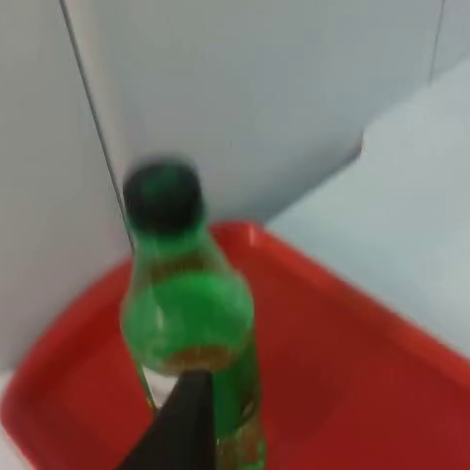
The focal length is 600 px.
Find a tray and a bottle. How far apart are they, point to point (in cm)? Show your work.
Tray: at (373, 371), depth ≈ 43.8 cm
Bottle: at (190, 323), depth ≈ 26.4 cm
Gap across the image ≈ 13.4 cm
Depth gap = 43.8 − 26.4 = 17.4 cm
Total distance = √(gap across the image² + depth gap²) = √(13.4² + 17.4²) = 22.0 cm
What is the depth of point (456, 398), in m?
0.42
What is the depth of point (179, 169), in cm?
24.8
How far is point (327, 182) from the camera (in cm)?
59.1
